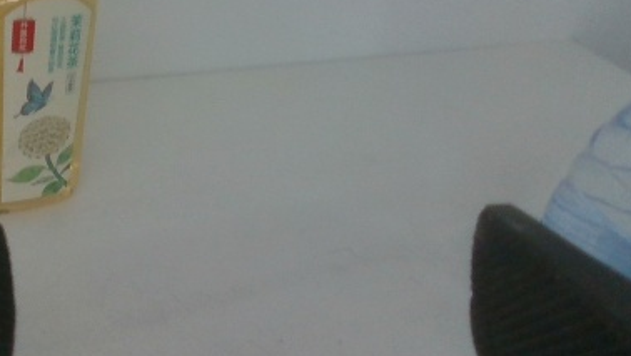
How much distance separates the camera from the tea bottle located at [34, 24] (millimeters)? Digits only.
361
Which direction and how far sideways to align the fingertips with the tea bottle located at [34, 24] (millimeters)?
89 left
